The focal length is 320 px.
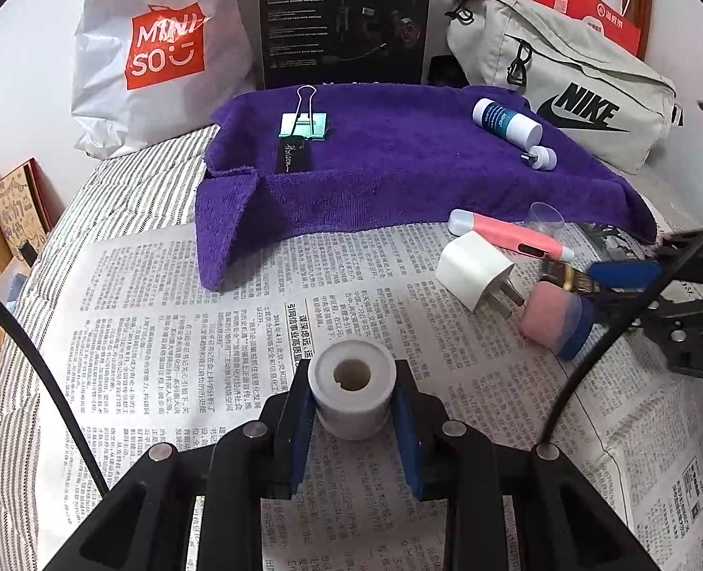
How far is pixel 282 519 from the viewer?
3.36 inches

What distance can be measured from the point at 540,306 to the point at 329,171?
127 mm

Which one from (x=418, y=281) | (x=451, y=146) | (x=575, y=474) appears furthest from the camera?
(x=451, y=146)

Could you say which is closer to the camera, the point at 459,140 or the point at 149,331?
the point at 149,331

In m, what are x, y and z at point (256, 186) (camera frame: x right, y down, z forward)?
(-0.047, -0.049, 0.146)

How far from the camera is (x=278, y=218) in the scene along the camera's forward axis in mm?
168

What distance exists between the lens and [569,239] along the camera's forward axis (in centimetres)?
19.1

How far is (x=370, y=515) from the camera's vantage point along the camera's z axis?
8.8 cm

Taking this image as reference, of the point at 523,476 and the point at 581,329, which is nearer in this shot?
the point at 523,476

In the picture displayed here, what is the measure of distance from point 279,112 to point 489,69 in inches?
10.75

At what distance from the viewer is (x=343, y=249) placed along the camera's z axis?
0.174m

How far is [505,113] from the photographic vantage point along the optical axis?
26.8 cm

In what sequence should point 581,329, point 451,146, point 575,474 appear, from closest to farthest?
point 575,474, point 581,329, point 451,146

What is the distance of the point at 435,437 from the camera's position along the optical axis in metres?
0.076

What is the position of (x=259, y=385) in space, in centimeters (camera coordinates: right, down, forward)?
(-3.8, 4.1, 12.1)

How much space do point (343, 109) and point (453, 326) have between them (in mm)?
265

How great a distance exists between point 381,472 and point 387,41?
431 mm

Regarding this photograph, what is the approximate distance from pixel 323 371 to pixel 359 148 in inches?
8.22

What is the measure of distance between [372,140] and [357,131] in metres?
0.024

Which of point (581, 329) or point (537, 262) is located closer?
point (581, 329)

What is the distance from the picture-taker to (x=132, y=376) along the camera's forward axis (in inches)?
4.62

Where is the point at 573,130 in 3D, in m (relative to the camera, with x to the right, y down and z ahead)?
(0.295, -0.207, 0.305)

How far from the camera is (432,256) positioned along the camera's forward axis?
0.174 meters
